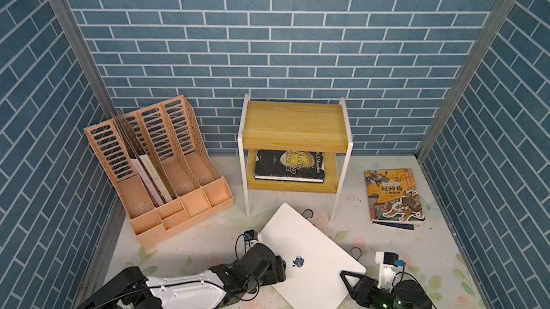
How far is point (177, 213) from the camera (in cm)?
97.7
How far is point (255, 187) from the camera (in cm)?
93.2
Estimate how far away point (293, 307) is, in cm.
83.7
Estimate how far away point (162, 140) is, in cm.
110.1
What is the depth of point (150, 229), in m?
0.908
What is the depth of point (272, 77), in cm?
100.1
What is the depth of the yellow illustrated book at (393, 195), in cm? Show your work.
Physical span ~ 17.1 cm
Endpoints: (368, 198), (418, 192)
Span in the image = sqrt((418 - 368)**2 + (198 - 192)**2) = 50 px
Focal length ~ 300 px
Distance = focal length * physical span / span in the image = 300 * 17.1 / 50 = 102.6 cm
